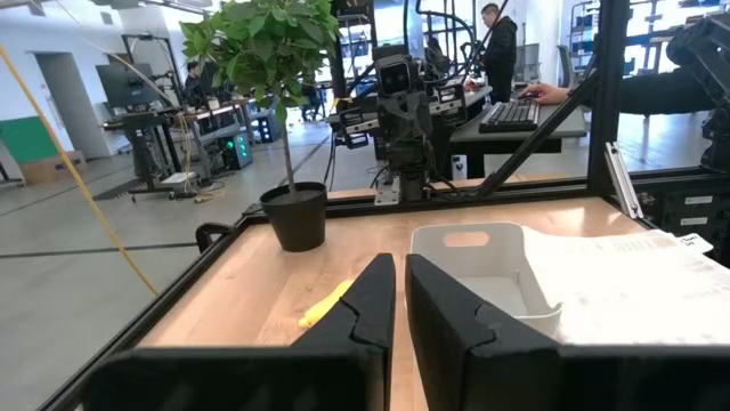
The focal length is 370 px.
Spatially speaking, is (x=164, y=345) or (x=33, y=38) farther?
(x=33, y=38)

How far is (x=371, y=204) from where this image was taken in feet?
2.519

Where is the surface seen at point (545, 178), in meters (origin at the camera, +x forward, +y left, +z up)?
(0.784, -0.379, 0.064)

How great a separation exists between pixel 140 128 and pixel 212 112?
2.452 ft

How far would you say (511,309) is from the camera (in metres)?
0.428

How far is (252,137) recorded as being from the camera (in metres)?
5.116

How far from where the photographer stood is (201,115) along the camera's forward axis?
387.0 cm

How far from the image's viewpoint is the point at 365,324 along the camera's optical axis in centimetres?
6.5

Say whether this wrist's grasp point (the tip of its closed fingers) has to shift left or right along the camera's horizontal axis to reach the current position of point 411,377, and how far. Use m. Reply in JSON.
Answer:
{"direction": "right", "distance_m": 0.032}

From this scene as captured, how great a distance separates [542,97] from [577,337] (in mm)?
1085

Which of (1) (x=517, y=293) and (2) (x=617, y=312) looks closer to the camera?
(2) (x=617, y=312)

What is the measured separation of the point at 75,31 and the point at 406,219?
239.44 inches

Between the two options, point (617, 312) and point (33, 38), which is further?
point (33, 38)

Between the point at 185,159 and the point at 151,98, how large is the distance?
2.295 ft

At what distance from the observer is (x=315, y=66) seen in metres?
0.546

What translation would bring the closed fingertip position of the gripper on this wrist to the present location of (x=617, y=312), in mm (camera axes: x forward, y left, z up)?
(271, -250, -89)

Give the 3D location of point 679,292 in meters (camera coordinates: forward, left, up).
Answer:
(0.393, -0.335, -0.090)

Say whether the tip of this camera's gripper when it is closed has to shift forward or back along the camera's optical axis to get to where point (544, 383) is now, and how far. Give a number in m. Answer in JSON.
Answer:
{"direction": "back", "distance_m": 0.070}

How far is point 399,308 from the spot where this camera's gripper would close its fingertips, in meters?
0.371

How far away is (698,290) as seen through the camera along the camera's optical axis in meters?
0.394

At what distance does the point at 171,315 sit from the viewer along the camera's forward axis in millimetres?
514

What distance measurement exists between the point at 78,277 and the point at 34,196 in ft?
11.303

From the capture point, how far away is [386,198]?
2.604ft

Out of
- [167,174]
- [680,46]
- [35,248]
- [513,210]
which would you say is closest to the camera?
[513,210]

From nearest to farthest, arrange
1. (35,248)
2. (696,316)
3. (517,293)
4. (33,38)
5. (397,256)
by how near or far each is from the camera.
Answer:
(696,316) < (517,293) < (397,256) < (35,248) < (33,38)

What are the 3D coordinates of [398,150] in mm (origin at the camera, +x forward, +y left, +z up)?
(722, -60, 114)

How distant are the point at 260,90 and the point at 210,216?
296.9 cm
